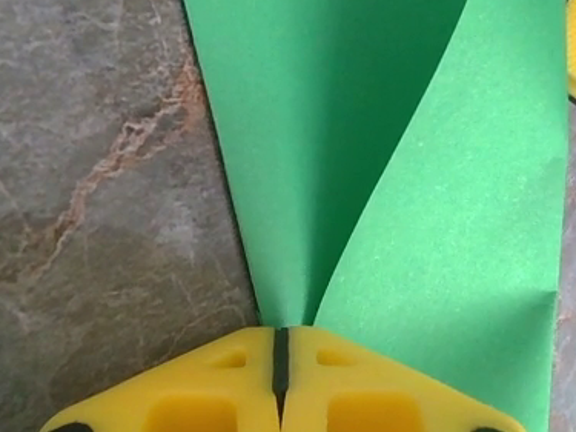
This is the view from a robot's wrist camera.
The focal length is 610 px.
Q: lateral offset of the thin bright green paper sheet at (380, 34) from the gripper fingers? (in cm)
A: Right 1.4 centimetres.
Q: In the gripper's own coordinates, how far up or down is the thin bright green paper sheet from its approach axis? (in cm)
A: Up 4.7 centimetres.
